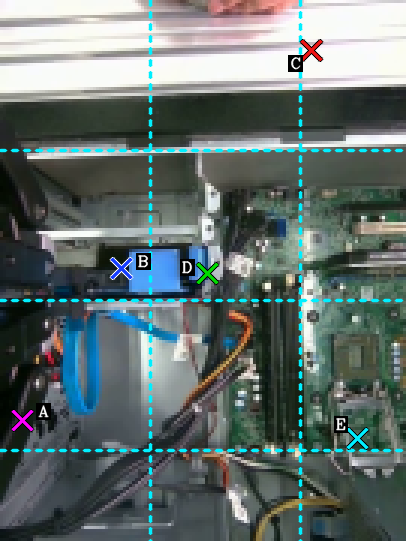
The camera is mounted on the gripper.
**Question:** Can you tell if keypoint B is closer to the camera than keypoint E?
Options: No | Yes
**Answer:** Yes

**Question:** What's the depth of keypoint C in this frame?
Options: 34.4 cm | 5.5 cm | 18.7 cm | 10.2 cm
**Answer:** 34.4 cm

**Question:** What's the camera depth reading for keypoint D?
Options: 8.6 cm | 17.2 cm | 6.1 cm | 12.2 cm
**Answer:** 17.2 cm

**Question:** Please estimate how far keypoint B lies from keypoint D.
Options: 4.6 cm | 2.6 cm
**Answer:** 4.6 cm

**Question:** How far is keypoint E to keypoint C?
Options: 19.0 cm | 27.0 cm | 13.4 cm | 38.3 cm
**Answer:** 38.3 cm

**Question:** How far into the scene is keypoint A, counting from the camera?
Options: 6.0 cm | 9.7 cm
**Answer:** 9.7 cm

